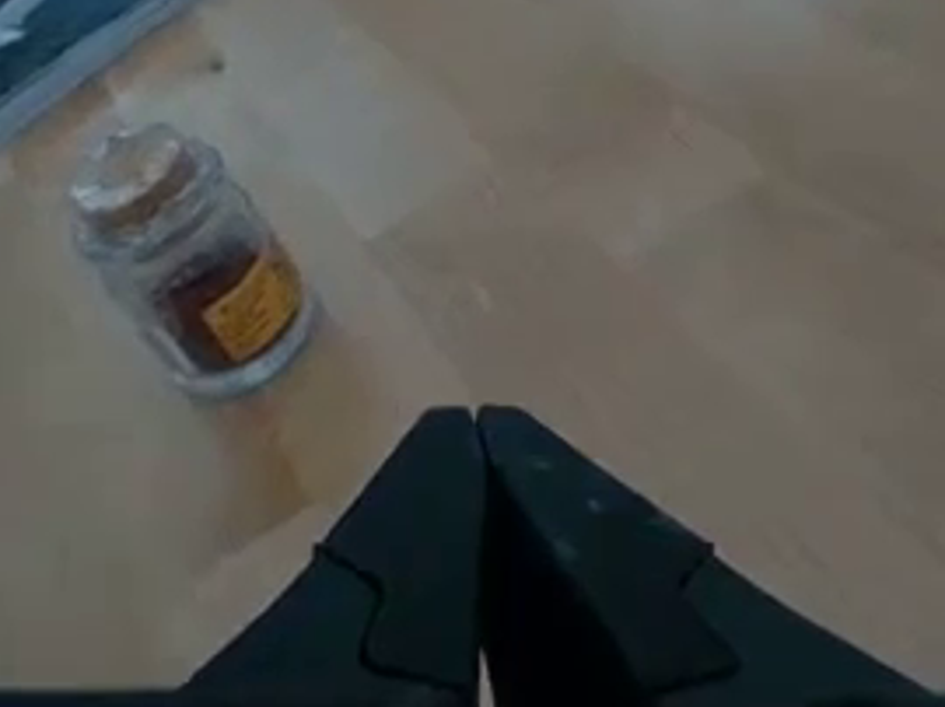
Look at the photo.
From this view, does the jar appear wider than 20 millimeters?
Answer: Yes
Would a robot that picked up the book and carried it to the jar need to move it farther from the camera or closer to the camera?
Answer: Closer
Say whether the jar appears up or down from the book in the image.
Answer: Down
